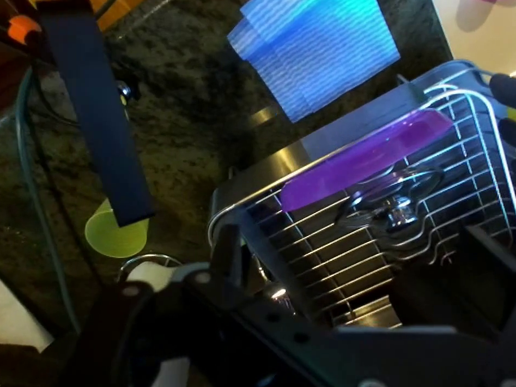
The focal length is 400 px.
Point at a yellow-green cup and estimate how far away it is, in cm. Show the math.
Position in the image: (116, 241)
Edge pixels: (89, 218), (144, 246)
Size in pixels = sqrt((144 - 89)^2 + (246 - 218)^2) = 62 px
Physical size ≈ 7.7 cm
Depth = focal length * physical size / size in pixels = 400 * 7.7 / 62 = 49.7 cm
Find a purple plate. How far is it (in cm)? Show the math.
Position in the image: (410, 132)
Edge pixels: (281, 204), (442, 115)
Size in pixels = sqrt((442 - 281)^2 + (204 - 115)^2) = 184 px
Physical size ≈ 16.4 cm
Depth = focal length * physical size / size in pixels = 400 * 16.4 / 184 = 35.7 cm
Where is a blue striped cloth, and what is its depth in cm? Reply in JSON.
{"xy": [315, 44], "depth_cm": 48.1}
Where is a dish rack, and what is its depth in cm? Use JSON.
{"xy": [334, 263], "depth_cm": 61.9}
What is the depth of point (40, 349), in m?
0.703
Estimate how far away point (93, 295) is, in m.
0.677
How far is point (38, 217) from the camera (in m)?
0.588
